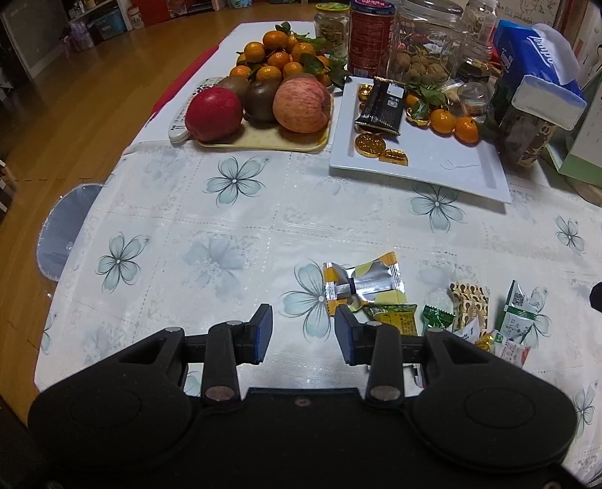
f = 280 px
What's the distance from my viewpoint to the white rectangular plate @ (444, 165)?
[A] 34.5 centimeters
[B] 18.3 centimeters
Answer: [A]
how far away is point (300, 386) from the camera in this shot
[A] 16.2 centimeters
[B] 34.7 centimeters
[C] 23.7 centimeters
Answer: [C]
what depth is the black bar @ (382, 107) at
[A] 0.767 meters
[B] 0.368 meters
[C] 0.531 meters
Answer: [B]
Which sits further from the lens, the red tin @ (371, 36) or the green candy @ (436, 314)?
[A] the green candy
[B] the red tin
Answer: [B]
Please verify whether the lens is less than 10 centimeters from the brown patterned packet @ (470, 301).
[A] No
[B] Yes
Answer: [A]
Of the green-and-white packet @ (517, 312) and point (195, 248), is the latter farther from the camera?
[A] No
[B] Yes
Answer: [B]
